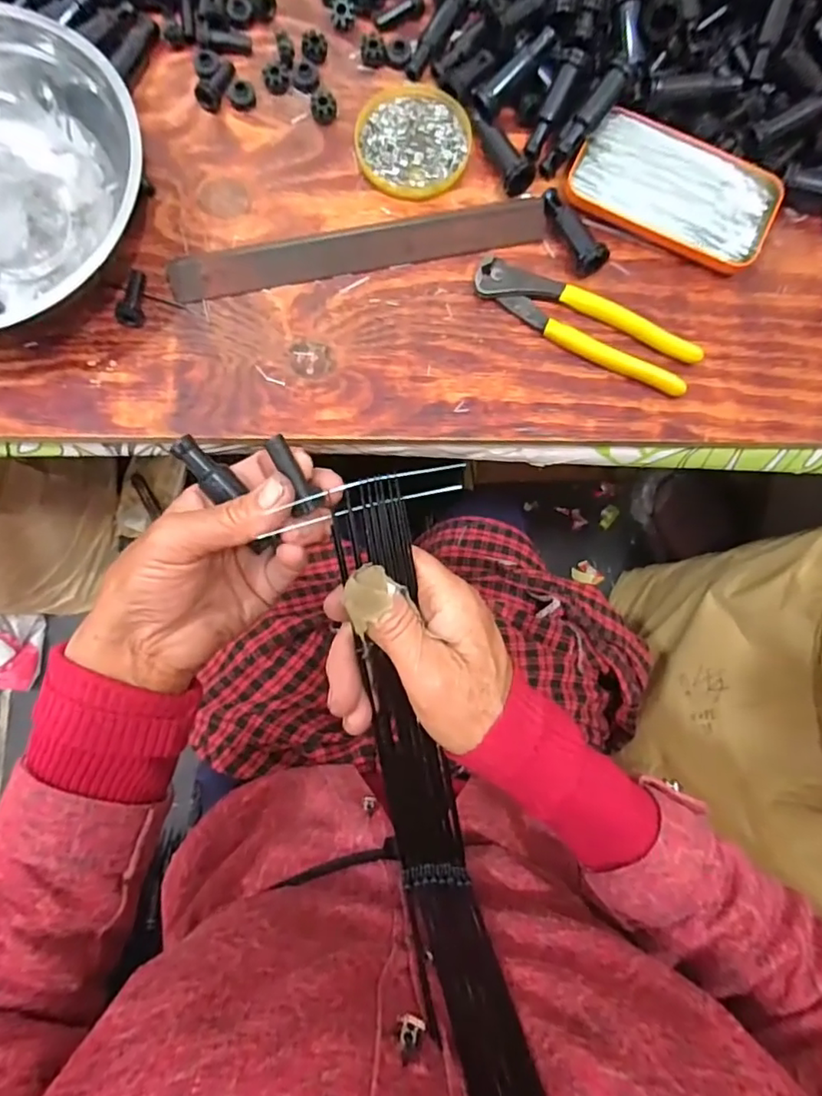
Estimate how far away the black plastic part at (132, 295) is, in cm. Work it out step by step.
Edges: (133, 269), (132, 327)
Actual size across the view ≈ 4.1 cm
Apparent size = √((133 − 132)² + (327 − 269)²) = 58 px
Focal length ≈ 570 px
Distance = focal length × actual size / apparent size = 570 × 4.1 / 58 = 40.3 cm
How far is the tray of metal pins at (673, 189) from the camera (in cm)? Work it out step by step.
Edges: (580, 150), (768, 232)
Actual size across the view ≈ 15.0 cm
Apparent size = √((768 − 580)² + (232 − 150)²) = 205 px
Distance = focal length × actual size / apparent size = 570 × 15.0 / 205 = 41.7 cm
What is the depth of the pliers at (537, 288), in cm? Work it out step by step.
Edges: (473, 278), (686, 384)
Actual size across the view ≈ 16.9 cm
Apparent size = √((686 − 473)² + (384 − 278)²) = 238 px
Distance = focal length × actual size / apparent size = 570 × 16.9 / 238 = 40.5 cm
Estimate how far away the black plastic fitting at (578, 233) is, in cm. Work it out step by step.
Edges: (548, 188), (598, 270)
Actual size across the view ≈ 6.8 cm
Apparent size = √((598 − 548)² + (270 − 188)²) = 96 px
Distance = focal length × actual size / apparent size = 570 × 6.8 / 96 = 40.4 cm
